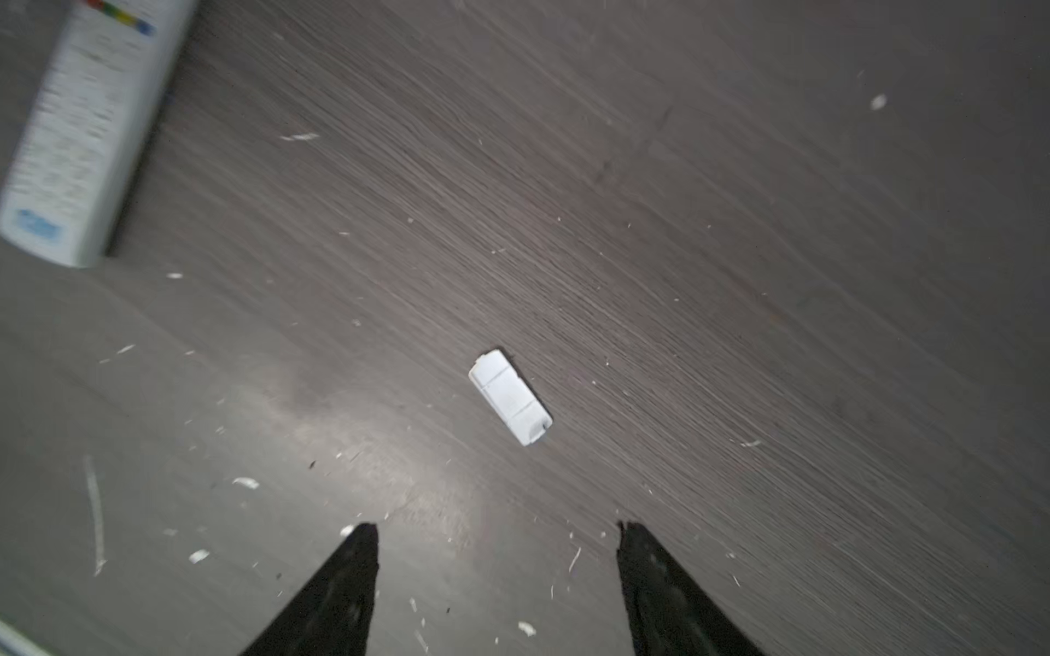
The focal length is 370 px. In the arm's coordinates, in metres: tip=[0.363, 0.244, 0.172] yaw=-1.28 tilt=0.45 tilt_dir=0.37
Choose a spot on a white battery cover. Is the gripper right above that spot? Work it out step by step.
White battery cover: pixel (509, 397)
Where the gripper would land: (507, 411)
Gap right in the picture ≈ 0.001 m
Gap up in the picture ≈ 0.008 m
Picture right, in the arm's axes = (cos(yaw), sin(yaw)) = (cos(-1.28), sin(-1.28)) = (0.287, -0.958)
Picture up, in the arm's axes = (-sin(yaw), cos(yaw)) = (0.958, 0.287)
Move = gap right * picture right + gap up * picture up = 0.001 * (0.287, -0.958) + 0.008 * (0.958, 0.287) = (0.008, 0.001) m
New position = tip + move = (0.363, 0.244) + (0.008, 0.001) = (0.371, 0.245) m
Length of the move = sqrt(0.008^2 + 0.001^2) = 0.008 m
Lined up (within 0.02 m)? 0.008 < 0.02, so yes
